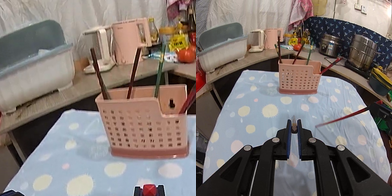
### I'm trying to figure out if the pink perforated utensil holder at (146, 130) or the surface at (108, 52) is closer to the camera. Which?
pink perforated utensil holder at (146, 130)

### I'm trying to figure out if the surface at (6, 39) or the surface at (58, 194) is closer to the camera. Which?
surface at (58, 194)

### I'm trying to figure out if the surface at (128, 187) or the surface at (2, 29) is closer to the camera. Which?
surface at (128, 187)

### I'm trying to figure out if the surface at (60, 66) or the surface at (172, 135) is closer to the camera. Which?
surface at (172, 135)

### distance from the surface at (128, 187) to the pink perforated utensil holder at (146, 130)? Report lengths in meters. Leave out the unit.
0.123

